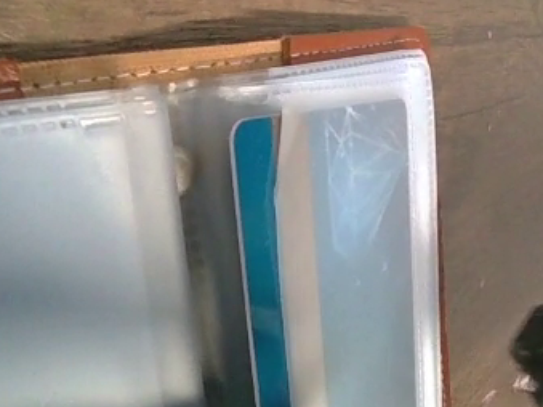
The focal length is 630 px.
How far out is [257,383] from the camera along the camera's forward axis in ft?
0.307

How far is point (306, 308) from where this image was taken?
10.0 cm

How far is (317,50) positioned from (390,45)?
0.089 feet

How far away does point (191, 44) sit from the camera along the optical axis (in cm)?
9.6

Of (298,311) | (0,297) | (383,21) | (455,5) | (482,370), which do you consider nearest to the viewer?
(0,297)

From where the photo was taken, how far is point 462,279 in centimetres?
18.1

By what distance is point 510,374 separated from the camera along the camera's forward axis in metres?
0.222

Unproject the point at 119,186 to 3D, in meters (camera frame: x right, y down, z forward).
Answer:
(-0.017, -0.002, 0.076)

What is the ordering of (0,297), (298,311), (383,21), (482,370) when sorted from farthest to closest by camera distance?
(482,370), (383,21), (298,311), (0,297)

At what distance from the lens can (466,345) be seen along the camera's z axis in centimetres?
18.7

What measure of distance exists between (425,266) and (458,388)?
0.069m

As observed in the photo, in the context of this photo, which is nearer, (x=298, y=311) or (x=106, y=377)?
(x=106, y=377)

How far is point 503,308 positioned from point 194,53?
0.520ft

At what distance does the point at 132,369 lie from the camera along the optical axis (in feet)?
0.258

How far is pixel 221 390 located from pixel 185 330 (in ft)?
0.044

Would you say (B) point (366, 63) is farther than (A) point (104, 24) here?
Yes

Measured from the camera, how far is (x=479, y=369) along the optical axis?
196 mm

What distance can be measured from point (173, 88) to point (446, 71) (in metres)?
0.095

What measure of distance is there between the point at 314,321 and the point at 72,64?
0.052m

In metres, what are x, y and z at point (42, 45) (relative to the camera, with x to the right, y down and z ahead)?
(-0.027, -0.019, 0.079)

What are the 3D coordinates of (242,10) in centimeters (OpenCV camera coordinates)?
(-0.4, -3.1, 10.4)

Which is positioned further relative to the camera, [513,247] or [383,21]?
[513,247]

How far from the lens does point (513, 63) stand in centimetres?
20.2
